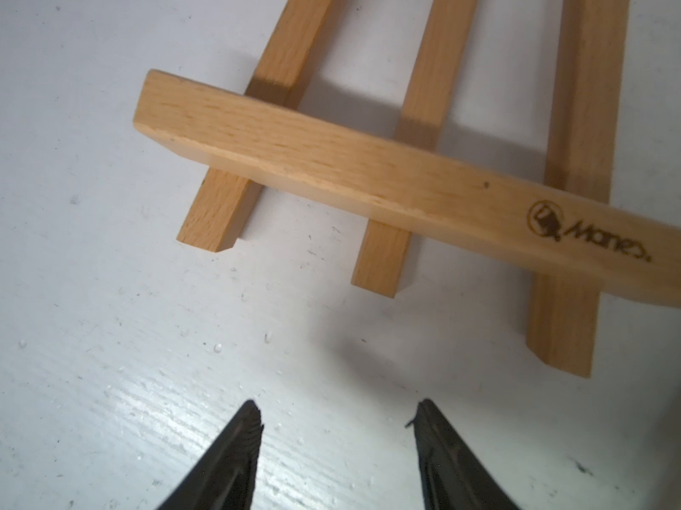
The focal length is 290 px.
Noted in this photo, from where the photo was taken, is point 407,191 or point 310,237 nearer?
point 407,191

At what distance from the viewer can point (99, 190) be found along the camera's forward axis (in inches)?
5.60

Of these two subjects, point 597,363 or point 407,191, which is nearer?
point 407,191

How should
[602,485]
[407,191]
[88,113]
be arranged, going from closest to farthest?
[407,191], [602,485], [88,113]

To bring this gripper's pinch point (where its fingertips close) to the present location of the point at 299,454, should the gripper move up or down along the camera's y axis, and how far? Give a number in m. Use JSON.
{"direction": "down", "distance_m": 0.035}

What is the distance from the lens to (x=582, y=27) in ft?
0.37

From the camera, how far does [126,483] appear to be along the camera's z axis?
132 mm

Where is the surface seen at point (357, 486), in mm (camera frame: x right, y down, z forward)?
(7, 96, 128)

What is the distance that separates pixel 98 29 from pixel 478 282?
229mm

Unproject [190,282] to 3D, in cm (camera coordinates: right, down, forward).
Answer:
(-7.2, 1.2, 13.7)

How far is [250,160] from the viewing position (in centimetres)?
9.2

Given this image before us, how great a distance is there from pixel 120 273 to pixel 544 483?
0.21 m

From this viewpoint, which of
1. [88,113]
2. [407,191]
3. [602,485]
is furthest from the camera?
[88,113]

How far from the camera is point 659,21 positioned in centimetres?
13.9

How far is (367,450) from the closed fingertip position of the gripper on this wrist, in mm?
48

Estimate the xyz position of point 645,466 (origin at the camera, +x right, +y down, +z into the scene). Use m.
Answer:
(0.131, 0.084, 0.125)

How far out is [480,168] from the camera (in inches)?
3.48

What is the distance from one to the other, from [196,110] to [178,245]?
6.9 cm

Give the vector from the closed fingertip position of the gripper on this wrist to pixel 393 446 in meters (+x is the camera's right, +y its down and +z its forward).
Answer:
(0.024, 0.030, 0.033)

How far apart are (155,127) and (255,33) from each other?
87mm

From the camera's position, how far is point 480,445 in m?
0.13

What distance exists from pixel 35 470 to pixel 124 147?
149 mm

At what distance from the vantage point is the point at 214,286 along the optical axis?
137mm

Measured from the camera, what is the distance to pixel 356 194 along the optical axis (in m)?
0.09

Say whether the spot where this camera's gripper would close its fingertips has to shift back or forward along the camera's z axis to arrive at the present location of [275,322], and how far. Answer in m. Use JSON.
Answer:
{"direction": "forward", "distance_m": 0.039}

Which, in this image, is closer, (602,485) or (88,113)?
(602,485)

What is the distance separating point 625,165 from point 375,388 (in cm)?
15.1
